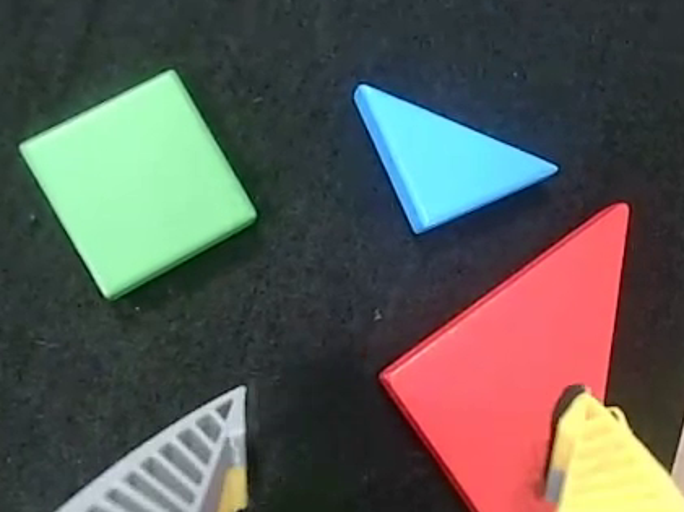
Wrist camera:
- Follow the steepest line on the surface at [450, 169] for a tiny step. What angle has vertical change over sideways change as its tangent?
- 1 deg
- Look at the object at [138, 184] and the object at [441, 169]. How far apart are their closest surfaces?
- 30 mm
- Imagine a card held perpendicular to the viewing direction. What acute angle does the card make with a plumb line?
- 76 deg
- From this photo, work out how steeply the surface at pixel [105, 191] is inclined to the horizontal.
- 1 deg
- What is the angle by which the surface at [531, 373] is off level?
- 1 deg
